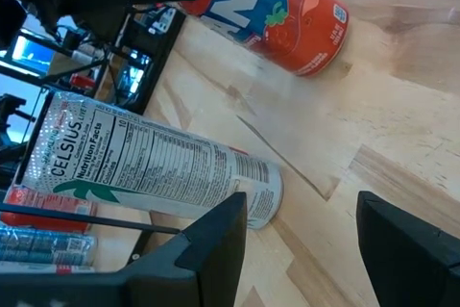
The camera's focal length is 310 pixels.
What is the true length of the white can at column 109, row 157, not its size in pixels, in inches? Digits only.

6.1

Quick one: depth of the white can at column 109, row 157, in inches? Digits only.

6.5

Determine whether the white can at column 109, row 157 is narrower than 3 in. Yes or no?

yes

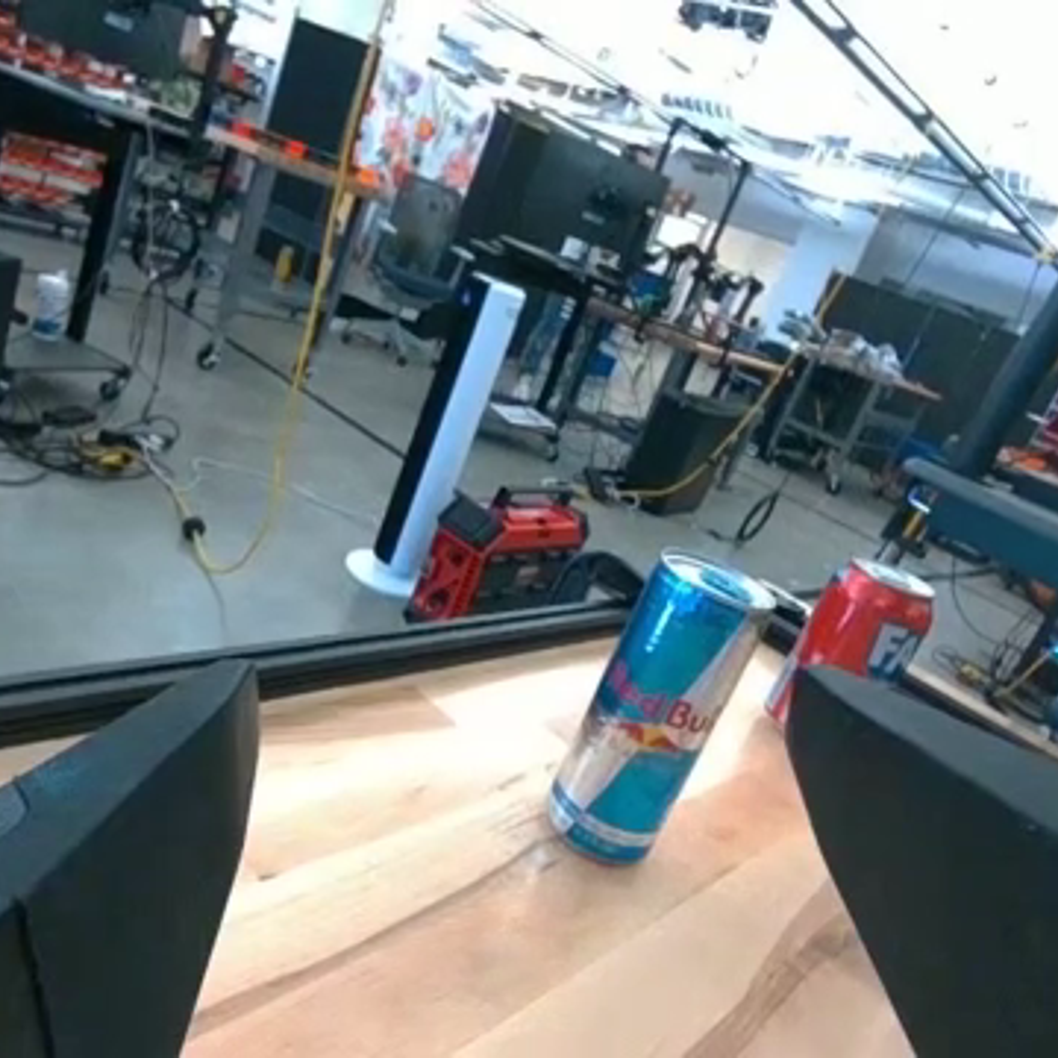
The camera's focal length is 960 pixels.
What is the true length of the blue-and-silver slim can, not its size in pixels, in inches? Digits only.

5.5

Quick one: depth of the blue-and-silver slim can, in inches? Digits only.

14.9

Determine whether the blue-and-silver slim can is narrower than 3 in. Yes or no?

yes

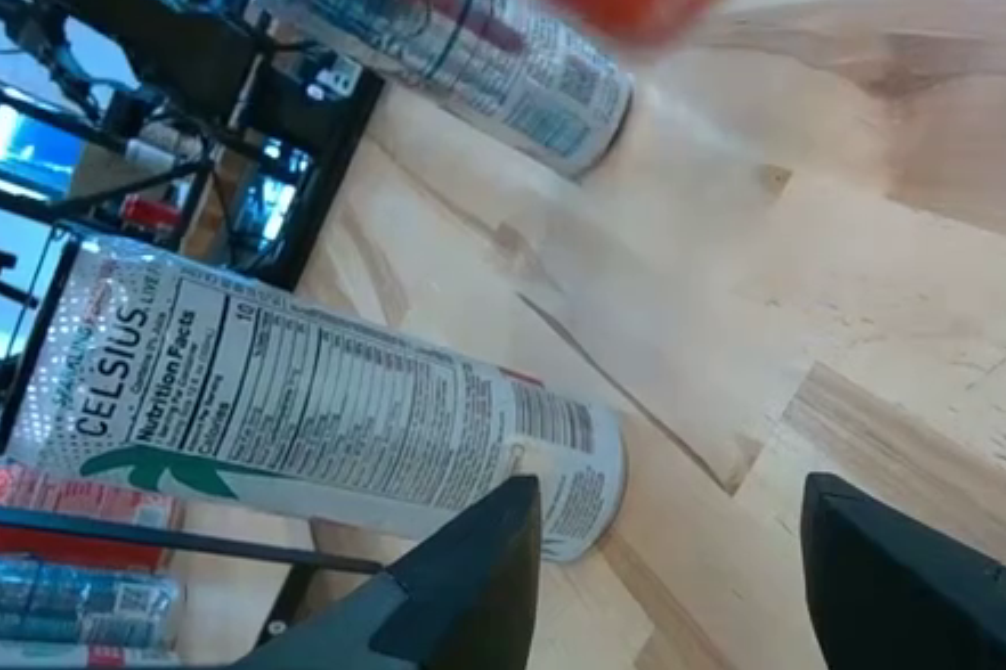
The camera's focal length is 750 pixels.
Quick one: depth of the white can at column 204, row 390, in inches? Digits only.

6.4

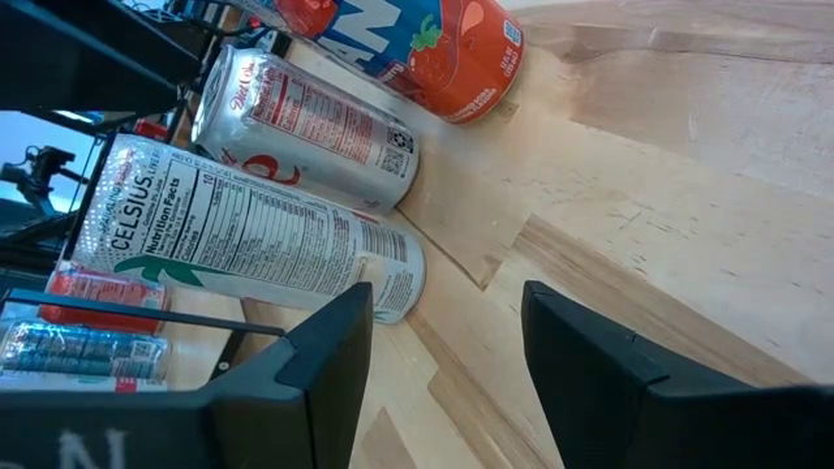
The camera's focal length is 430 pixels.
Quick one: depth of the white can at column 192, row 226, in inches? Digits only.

6.5

